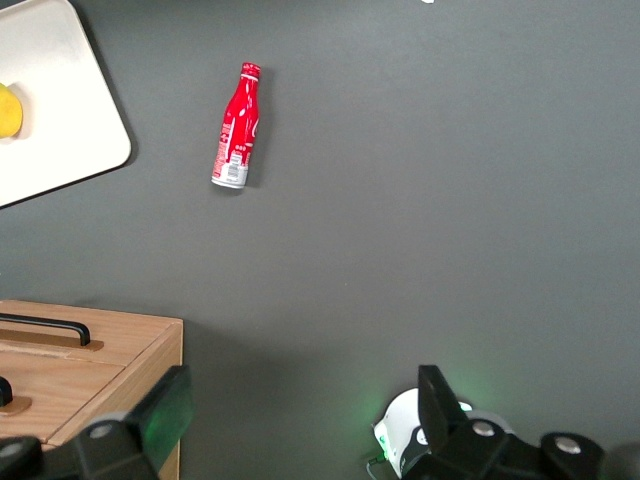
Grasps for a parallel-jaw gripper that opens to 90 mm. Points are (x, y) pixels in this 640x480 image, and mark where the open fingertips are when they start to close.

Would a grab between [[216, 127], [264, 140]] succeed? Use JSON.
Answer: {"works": true}

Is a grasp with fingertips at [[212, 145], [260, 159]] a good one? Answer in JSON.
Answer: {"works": true}

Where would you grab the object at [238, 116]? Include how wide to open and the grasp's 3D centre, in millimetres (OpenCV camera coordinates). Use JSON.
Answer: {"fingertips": [[219, 122], [263, 132]], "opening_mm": 69, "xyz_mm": [-130, -178, 603]}

